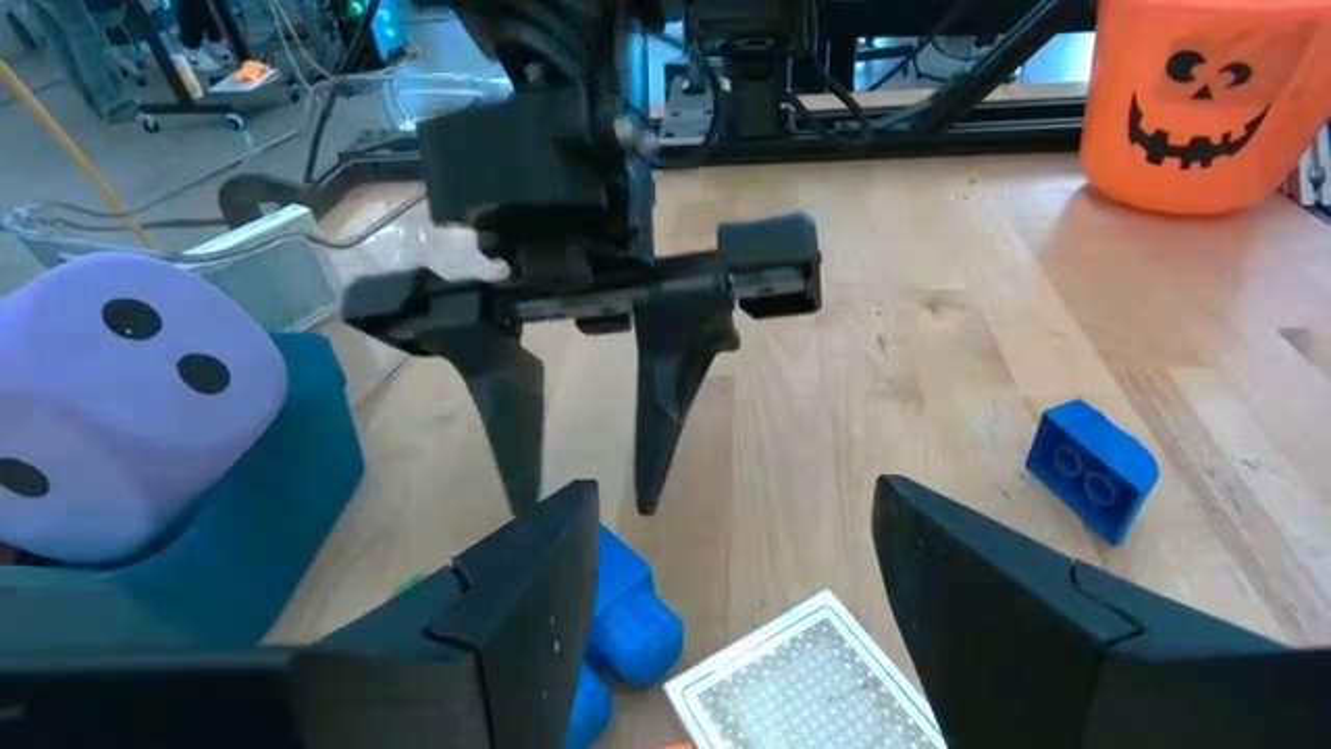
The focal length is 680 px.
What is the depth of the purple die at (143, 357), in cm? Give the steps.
True size ≈ 9.9 cm
Edge pixels: (143, 256), (143, 546)
Size in the image = 546 - 256 = 290 px
Depth = focal length * true size / size in the image = 680 * 9.9 / 290 = 23.2 cm
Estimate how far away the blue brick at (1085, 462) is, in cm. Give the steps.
True size ≈ 4.7 cm
Edge pixels: (1038, 428), (1142, 504)
Size in the image = sqrt((1142 - 1038)^2 + (504 - 428)^2) = 129 px
Depth = focal length * true size / size in the image = 680 * 4.7 / 129 = 24.8 cm
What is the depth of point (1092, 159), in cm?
45.7
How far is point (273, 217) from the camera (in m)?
0.388
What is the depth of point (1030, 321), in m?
0.369
